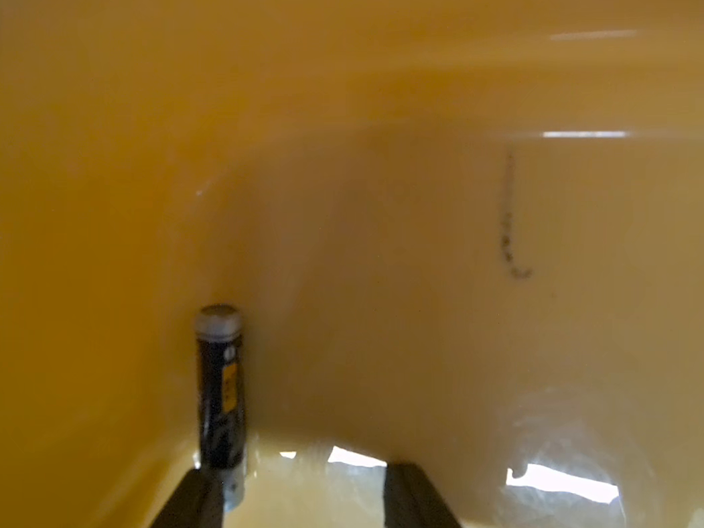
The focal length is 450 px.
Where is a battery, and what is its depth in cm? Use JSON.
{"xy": [218, 323], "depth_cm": 9.3}
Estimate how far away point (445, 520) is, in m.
0.074
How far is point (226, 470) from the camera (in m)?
0.099
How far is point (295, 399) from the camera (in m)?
0.095
